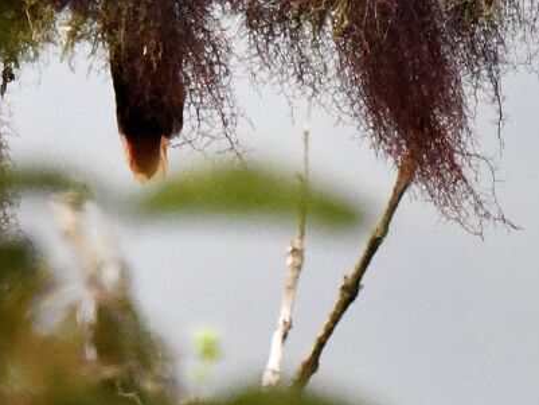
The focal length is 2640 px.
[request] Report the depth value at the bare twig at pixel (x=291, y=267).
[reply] Approximately 1.81 metres.
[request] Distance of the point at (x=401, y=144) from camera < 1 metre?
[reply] no
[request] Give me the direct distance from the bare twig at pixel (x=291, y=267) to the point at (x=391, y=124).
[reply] ~0.13 metres
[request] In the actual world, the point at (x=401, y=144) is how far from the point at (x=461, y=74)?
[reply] Approximately 0.07 metres.
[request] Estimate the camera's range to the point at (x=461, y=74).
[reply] The point at (x=461, y=74) sits about 1.86 metres away.
